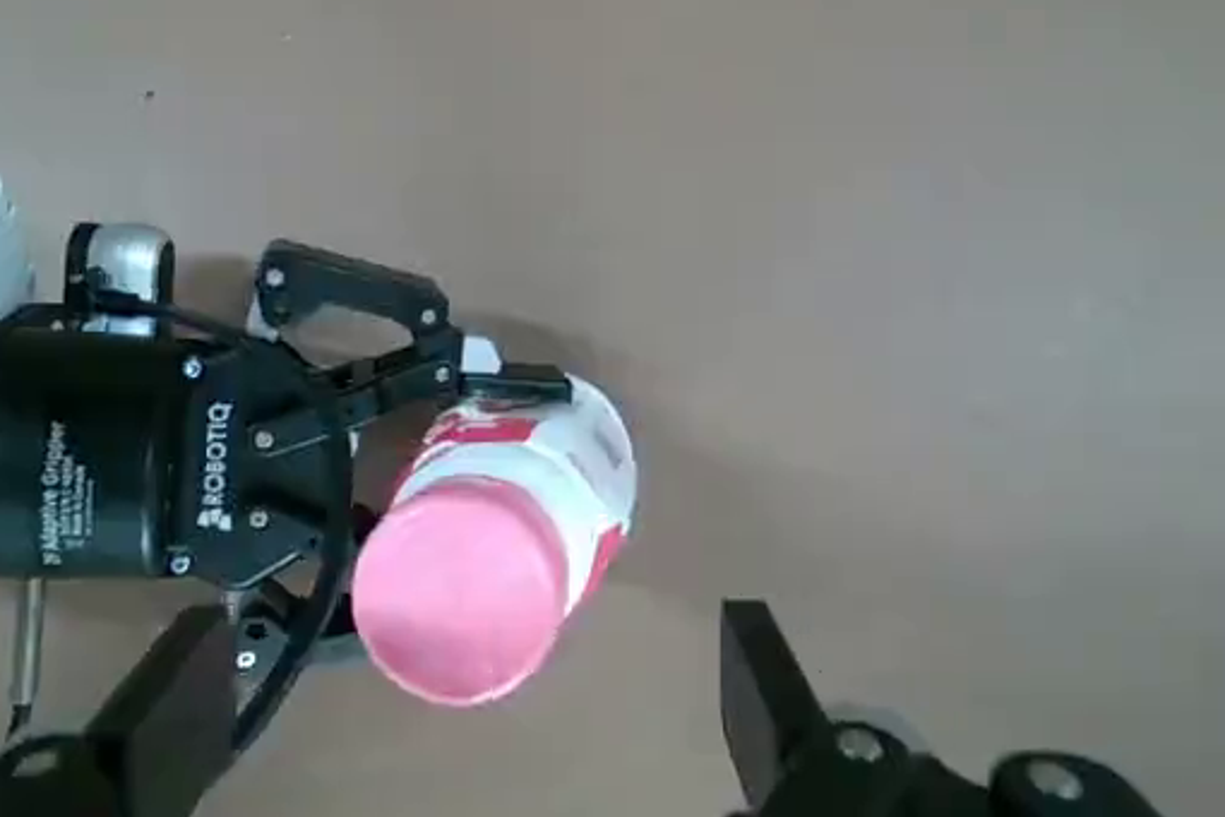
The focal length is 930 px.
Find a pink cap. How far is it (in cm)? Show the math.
Position in the image: (459, 594)
Opposite edges: (364, 643), (561, 544)
Apparent size = √((561 - 364)² + (643 - 544)²) = 220 px
True size ≈ 4.5 cm
Depth = focal length · true size / apparent size = 930 · 4.5 / 220 = 19.0 cm
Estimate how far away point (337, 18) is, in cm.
39.9
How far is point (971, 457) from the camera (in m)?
0.363
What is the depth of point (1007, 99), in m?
0.375
